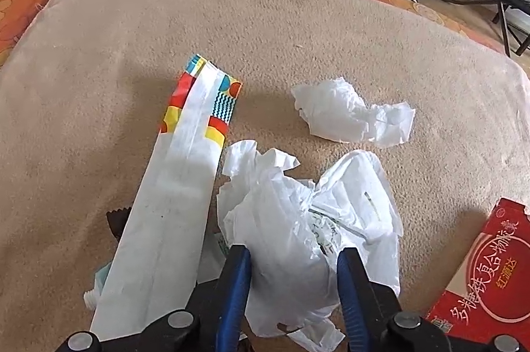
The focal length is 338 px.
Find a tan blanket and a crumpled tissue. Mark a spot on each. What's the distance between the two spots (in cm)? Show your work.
Tan blanket: at (82, 88), depth ≈ 19.9 cm
Crumpled tissue: at (349, 112), depth ≈ 20.8 cm
Offset in the image plane ≈ 18.4 cm
Depth offset = 20.8 − 19.9 = 0.9 cm
Distance = √(offset in the image plane² + depth offset²) = √(18.4² + 0.9²) = 18.4 cm
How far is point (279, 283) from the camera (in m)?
0.111
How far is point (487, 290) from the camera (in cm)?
17.1
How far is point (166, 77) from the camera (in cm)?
22.4
